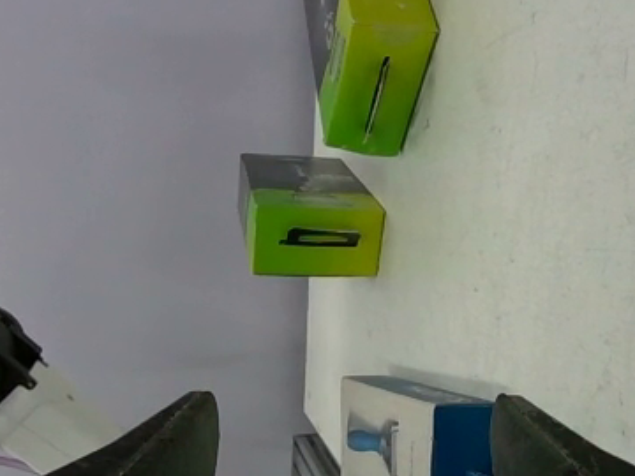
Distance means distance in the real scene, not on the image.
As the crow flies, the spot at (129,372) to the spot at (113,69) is 14.0 inches.
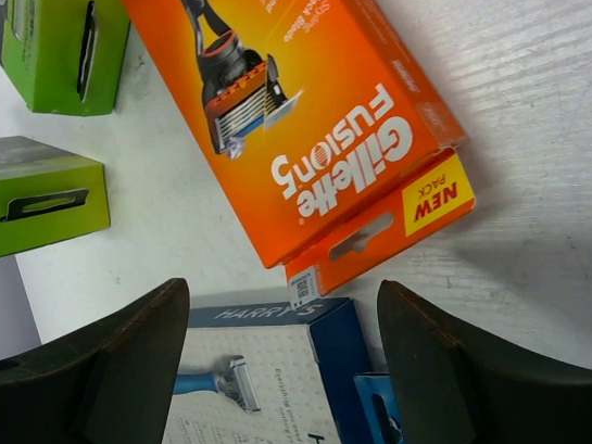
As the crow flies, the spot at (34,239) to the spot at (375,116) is 10.6 inches.
